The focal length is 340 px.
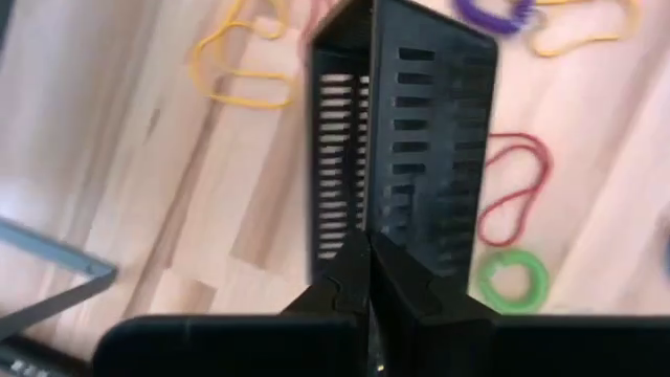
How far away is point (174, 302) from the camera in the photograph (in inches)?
10.52

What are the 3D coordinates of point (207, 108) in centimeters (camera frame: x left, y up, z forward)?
(9.7, 6.2, 25.2)

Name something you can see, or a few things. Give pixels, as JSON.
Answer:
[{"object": "black mesh tray", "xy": [403, 147]}]

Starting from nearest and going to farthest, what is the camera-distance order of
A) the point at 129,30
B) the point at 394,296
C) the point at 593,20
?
1. the point at 394,296
2. the point at 593,20
3. the point at 129,30

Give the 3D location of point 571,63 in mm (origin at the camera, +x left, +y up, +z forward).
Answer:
(-160, 88, 231)

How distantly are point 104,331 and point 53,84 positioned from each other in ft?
0.658

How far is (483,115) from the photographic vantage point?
12.9 centimetres

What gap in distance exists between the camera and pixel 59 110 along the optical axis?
26.1 centimetres

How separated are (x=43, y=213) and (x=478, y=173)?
323 millimetres

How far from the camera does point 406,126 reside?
0.379ft

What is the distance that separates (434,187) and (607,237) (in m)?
0.196

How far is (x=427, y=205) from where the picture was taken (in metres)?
0.125

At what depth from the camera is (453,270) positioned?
136mm

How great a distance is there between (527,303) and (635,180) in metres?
0.114

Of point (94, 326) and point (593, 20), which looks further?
point (94, 326)

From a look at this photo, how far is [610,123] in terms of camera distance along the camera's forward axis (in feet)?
0.761

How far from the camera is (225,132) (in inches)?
9.95

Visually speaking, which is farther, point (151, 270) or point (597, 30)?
point (151, 270)
